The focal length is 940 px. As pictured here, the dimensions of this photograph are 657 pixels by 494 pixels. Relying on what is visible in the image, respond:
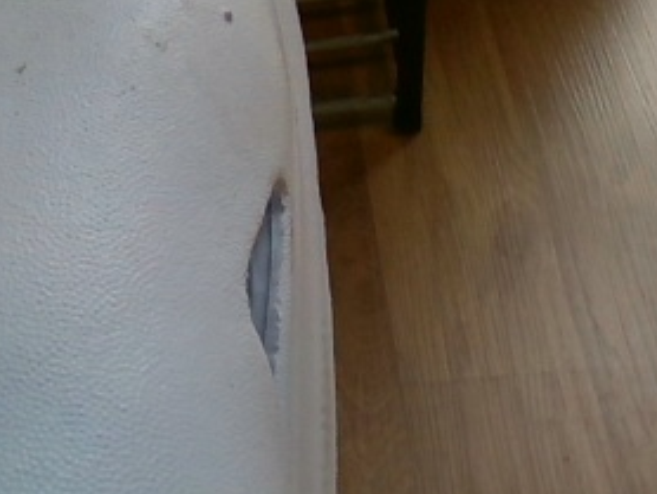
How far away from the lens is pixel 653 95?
707 mm

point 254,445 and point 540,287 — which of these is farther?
point 540,287

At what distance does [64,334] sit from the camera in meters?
0.073

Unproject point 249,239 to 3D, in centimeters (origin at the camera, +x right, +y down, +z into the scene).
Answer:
(-0.8, -0.1, 9.0)

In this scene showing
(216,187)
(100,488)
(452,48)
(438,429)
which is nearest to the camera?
(100,488)

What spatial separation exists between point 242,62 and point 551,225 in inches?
22.12

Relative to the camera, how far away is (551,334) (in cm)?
59.1

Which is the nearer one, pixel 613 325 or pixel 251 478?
pixel 251 478

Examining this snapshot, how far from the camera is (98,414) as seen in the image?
7.0cm

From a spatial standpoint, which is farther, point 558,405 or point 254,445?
point 558,405

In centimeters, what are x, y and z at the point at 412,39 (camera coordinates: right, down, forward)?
(5.5, -14.0, 68.7)

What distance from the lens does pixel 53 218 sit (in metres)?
0.079

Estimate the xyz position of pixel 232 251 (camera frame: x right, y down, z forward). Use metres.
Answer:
(-0.009, 0.001, 0.087)

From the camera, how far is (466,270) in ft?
2.039

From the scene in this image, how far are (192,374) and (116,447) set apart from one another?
0.033 feet

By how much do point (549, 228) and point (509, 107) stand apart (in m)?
0.111

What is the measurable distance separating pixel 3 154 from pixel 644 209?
608 millimetres

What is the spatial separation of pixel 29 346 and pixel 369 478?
0.483 m

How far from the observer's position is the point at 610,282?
2.011 feet

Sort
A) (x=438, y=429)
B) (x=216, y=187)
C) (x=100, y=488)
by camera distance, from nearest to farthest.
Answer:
1. (x=100, y=488)
2. (x=216, y=187)
3. (x=438, y=429)

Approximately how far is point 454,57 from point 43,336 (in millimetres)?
698

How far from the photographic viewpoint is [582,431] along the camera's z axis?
552mm

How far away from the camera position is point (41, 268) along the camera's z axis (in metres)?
0.076
